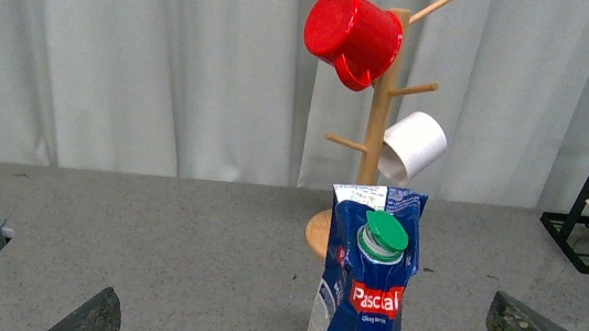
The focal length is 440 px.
Splitting the image down the middle and listing items per half, on which half's list, left or right, does the wooden mug tree located at (386, 91) not appear?

left

Viewing this photo on a small screen that starts at the top and scrolls down, which of the red cup located at (352, 34) or the wooden mug tree located at (386, 91) comes into view last?

the wooden mug tree

